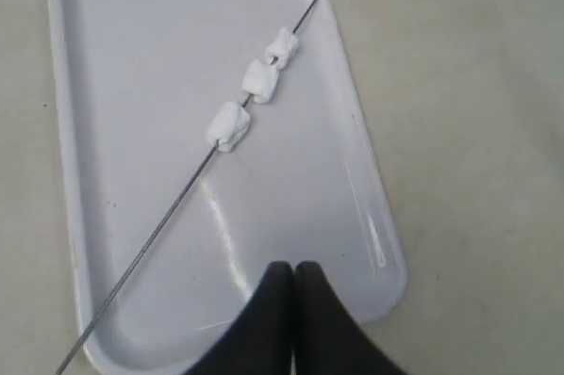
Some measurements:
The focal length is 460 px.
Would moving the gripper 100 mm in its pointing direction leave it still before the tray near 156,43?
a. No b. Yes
b
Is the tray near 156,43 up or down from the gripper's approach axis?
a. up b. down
a
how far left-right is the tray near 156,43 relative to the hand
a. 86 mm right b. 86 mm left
b
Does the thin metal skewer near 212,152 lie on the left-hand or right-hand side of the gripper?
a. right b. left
b
